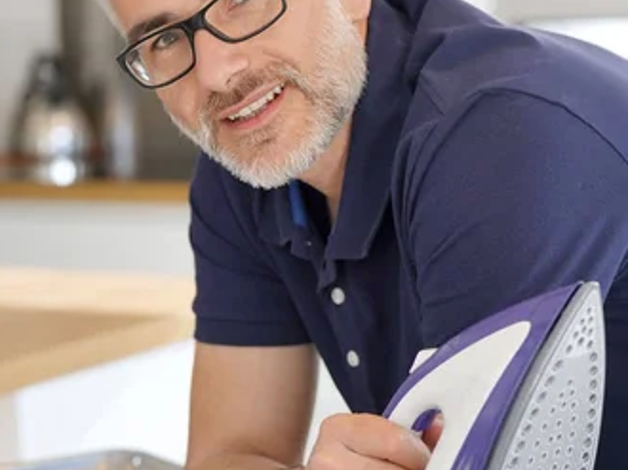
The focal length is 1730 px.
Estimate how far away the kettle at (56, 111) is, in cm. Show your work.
Edge pixels: (53, 53), (52, 185)
Physical size ≈ 30.3 cm
Size in pixels = √((53 - 52)² + (185 - 53)²) = 132 px
Depth = focal length · physical size / size in pixels = 1730 · 30.3 / 132 = 397.1 cm
